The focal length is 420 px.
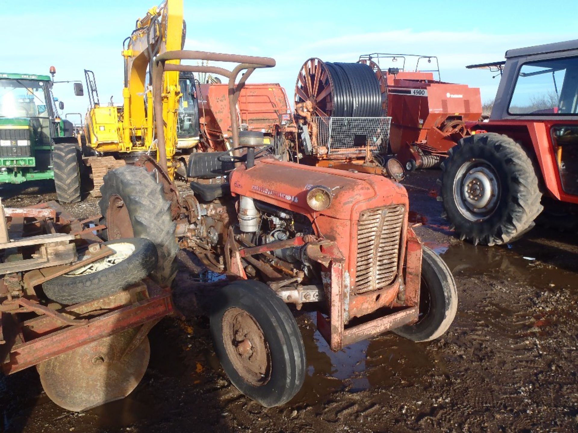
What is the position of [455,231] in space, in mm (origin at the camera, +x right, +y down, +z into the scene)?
(2314, 212, 5895)

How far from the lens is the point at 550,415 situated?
2.45 m

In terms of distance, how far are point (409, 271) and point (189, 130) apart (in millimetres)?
7613

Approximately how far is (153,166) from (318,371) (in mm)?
2558

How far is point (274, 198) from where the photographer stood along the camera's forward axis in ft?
9.84

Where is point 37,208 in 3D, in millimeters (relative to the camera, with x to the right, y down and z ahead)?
(-2422, -77, 4066)

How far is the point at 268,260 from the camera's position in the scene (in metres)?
3.17

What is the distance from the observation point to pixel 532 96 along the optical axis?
17.1 feet

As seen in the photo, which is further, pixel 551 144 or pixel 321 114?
pixel 321 114

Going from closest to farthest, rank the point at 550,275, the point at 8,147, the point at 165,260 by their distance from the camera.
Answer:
the point at 165,260 → the point at 550,275 → the point at 8,147

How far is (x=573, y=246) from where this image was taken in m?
5.33

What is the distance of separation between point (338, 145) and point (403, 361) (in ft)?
25.4

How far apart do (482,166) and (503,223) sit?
2.70 feet

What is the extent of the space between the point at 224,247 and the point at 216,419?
1706 mm

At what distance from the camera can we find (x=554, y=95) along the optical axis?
16.2 ft

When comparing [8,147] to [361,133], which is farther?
[361,133]

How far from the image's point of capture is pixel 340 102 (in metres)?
10.4

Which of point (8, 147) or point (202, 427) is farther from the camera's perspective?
point (8, 147)

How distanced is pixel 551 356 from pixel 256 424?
218cm

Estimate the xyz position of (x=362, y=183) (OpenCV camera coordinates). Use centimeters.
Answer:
(44, -20, 257)

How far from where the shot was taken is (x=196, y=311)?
3672 millimetres

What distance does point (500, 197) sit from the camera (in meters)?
5.02

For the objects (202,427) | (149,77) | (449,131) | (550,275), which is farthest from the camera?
(449,131)
